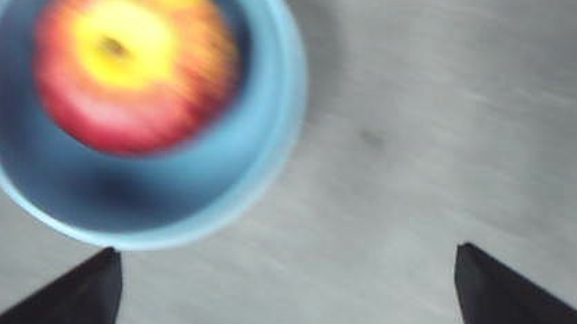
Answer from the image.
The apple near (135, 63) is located 4.7 inches from the end effector's fingertips.
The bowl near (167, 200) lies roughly 5.2 inches from the fingertips.
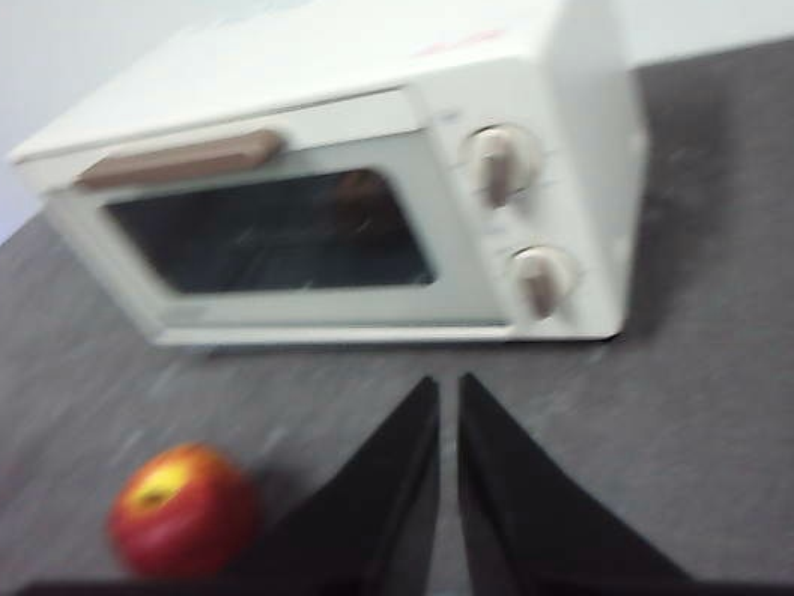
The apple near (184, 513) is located 11.0 inches from the end effector's fingertips.
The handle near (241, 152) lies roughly 9.8 inches from the fingertips.
